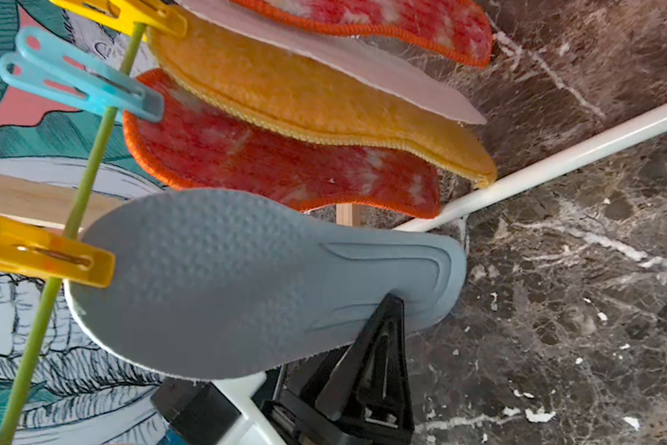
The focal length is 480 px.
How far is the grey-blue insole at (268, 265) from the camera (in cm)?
21.4
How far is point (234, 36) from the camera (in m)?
0.239
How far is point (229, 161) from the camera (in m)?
0.241
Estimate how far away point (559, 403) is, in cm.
29.7
